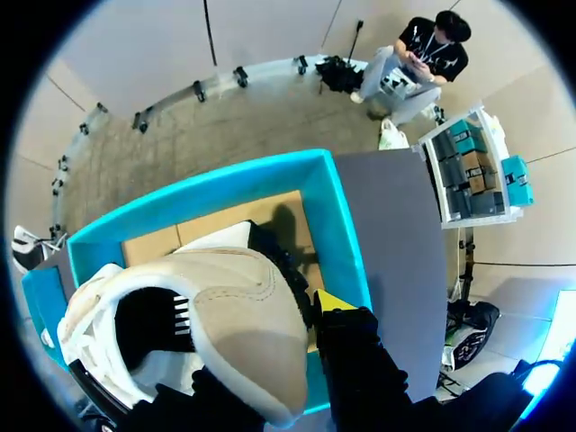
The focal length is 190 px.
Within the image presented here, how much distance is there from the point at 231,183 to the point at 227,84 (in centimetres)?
142.2

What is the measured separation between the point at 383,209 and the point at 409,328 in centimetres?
28.3

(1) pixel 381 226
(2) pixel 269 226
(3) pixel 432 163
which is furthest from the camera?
(3) pixel 432 163

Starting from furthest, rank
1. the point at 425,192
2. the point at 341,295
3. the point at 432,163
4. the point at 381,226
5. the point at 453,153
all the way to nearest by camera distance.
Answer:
the point at 432,163 > the point at 453,153 > the point at 425,192 > the point at 381,226 > the point at 341,295

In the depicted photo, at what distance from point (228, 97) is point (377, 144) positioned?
44.86 inches

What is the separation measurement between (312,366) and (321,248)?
200mm

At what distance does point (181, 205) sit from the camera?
186 millimetres

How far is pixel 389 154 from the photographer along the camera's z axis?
0.351 meters

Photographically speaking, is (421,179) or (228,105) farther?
(228,105)

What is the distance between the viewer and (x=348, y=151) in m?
1.184

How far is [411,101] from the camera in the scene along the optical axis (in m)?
0.923

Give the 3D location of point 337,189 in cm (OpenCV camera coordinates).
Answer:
(3.4, -2.9, 16.8)

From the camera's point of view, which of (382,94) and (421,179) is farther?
(382,94)

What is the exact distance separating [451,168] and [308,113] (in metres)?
1.157

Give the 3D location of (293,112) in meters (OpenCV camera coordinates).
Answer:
(-0.046, -0.737, 1.140)

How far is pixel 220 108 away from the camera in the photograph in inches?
41.40

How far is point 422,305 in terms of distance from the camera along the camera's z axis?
34.0 centimetres

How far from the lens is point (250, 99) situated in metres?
1.094

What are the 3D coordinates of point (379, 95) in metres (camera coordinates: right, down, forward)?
(0.699, -1.115, 1.308)

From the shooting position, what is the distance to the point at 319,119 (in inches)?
46.11

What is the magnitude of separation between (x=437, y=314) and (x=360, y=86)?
1482 millimetres

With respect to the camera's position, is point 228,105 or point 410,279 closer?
point 410,279

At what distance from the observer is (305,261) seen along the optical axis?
0.296 m
